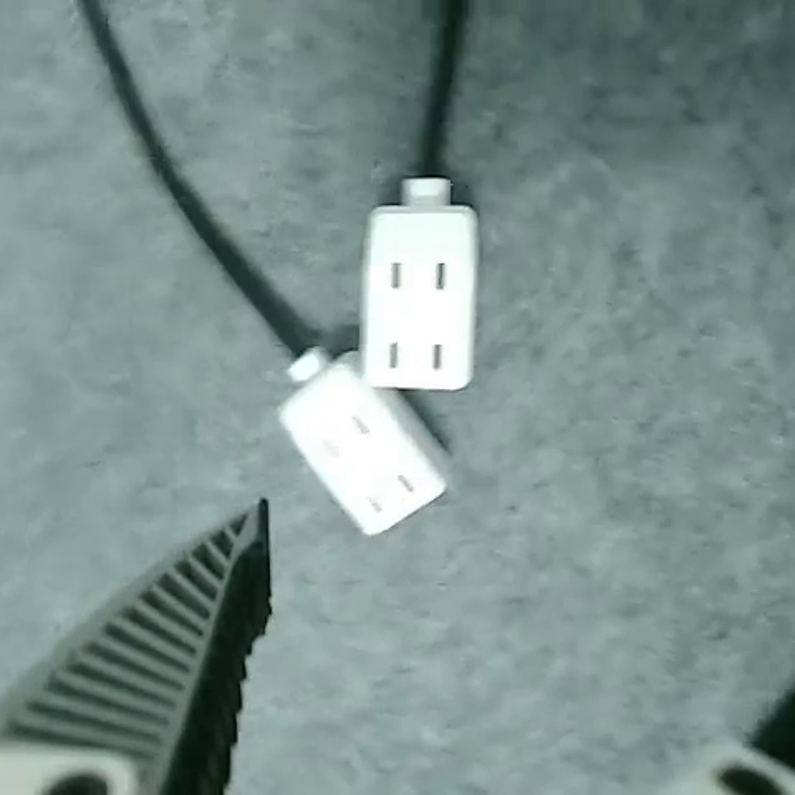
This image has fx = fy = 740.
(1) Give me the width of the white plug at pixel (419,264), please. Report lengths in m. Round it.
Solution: 0.03 m
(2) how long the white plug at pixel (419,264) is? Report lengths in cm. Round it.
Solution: 6 cm
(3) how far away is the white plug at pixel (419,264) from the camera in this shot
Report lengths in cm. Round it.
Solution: 20 cm
